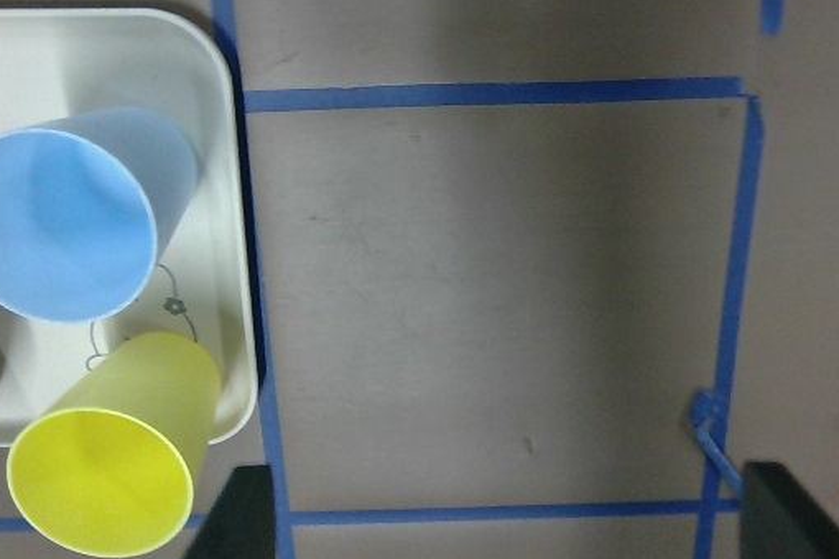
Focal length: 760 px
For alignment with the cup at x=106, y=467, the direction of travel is left.
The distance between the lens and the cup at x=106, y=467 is 35.2 cm.
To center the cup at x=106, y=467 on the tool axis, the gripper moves 17.3 cm left and 8.7 cm down.
